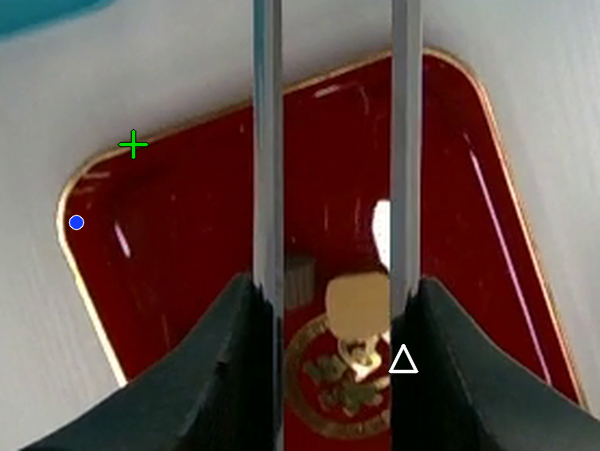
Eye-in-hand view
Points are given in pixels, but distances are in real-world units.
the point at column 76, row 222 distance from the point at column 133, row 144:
37 millimeters
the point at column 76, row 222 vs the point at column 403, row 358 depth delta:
199 millimeters
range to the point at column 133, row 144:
318 millimeters
